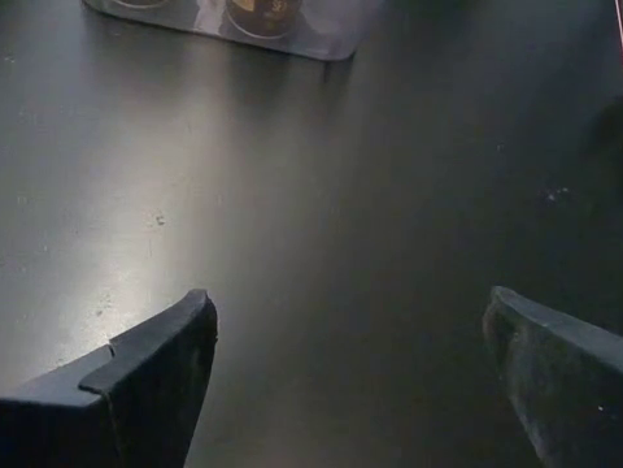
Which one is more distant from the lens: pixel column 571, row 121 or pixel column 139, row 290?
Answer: pixel column 571, row 121
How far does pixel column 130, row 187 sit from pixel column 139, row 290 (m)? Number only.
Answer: 0.057
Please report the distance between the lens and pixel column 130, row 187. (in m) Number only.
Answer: 0.227
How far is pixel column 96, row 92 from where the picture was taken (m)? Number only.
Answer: 0.239
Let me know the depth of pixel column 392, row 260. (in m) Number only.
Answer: 0.247
